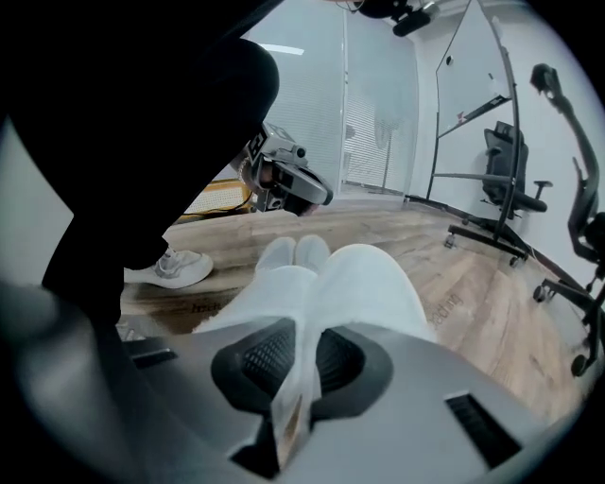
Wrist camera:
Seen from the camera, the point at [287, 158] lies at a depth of 23.0 cm.
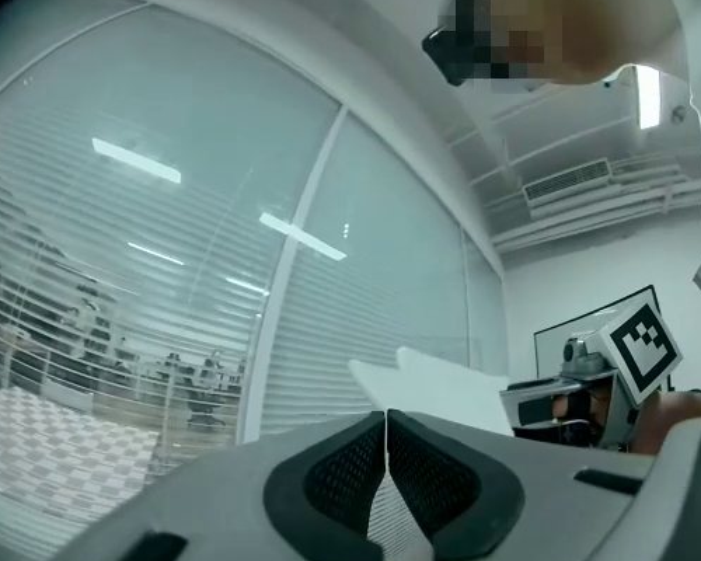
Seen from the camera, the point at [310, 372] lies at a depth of 48.5 cm.
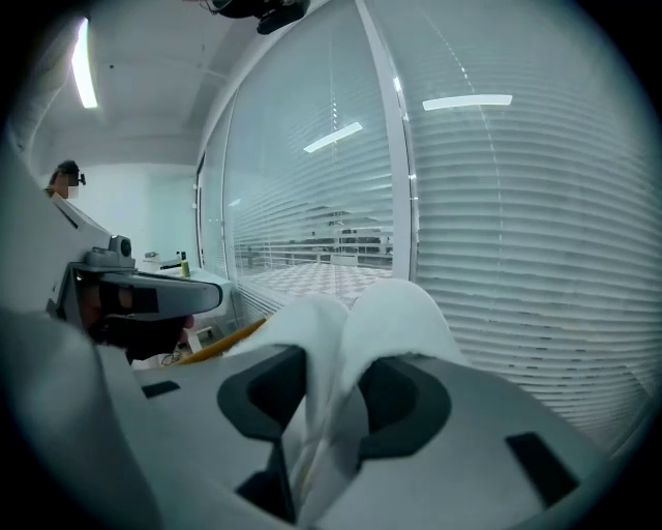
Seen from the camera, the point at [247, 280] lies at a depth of 75.0 cm.
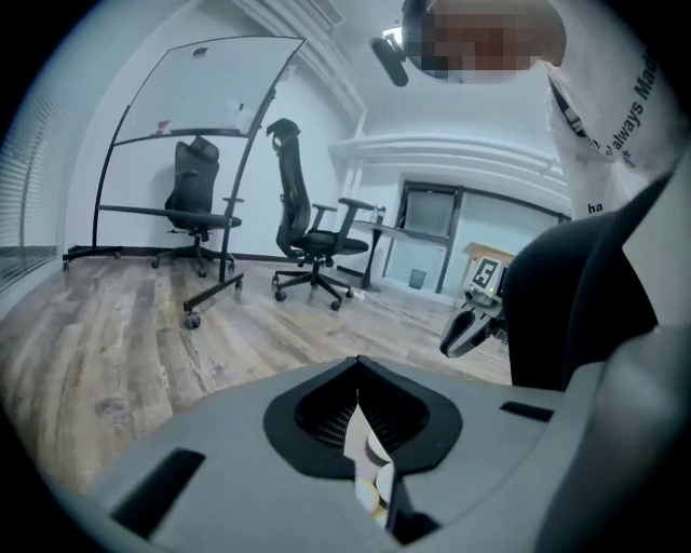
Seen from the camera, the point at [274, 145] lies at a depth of 81.1 cm.
